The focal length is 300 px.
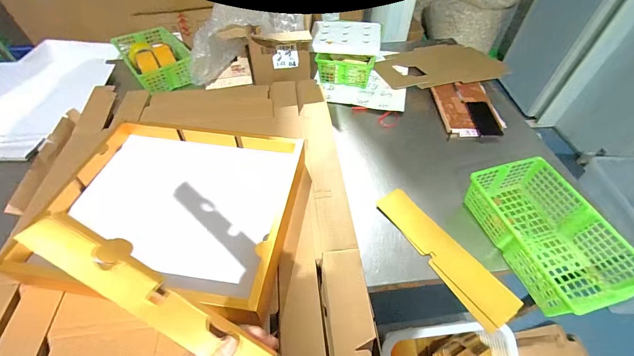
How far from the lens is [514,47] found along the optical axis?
2.039 m

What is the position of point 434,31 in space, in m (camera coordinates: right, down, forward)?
(0.888, -1.102, 2.290)

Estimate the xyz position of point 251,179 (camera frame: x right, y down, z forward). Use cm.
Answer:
(-13.9, 0.4, 64.5)

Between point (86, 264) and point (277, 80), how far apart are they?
831 millimetres

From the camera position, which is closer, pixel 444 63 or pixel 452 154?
pixel 452 154

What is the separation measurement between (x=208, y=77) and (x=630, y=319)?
6.591ft

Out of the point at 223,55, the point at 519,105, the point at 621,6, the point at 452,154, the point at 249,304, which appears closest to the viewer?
the point at 249,304

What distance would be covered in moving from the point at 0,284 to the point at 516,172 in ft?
3.625

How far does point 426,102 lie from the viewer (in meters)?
1.021

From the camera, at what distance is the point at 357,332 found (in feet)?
1.679

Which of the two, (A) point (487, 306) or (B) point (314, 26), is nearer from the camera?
(A) point (487, 306)

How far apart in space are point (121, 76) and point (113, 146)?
60.2 centimetres

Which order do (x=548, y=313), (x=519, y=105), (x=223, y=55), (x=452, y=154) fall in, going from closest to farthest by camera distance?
(x=548, y=313), (x=452, y=154), (x=223, y=55), (x=519, y=105)

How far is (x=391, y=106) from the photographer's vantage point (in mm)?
1031

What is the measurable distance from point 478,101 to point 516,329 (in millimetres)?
943

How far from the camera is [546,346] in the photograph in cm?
116.2

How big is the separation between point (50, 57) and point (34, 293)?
3.799ft

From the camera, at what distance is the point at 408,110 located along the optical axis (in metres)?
1.014

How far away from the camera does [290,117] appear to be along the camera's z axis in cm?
86.7

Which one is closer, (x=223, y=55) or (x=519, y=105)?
(x=223, y=55)

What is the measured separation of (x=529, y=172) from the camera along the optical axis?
77.0cm

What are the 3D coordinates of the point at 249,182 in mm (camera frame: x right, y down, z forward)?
(-142, 9, 642)

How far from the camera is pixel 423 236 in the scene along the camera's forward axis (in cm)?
72.6
